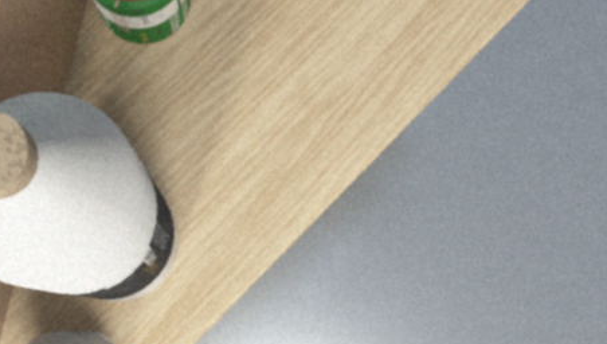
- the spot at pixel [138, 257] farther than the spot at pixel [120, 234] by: 7.2 centimetres.
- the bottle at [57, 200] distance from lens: 31.4 centimetres.
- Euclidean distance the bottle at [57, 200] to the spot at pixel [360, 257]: 104.4 centimetres.
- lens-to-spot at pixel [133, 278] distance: 46.4 centimetres.
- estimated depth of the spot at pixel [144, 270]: 47.2 centimetres.
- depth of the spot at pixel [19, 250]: 32.6 centimetres.
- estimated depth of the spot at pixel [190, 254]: 58.6 centimetres.
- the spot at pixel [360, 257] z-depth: 133.4 centimetres.
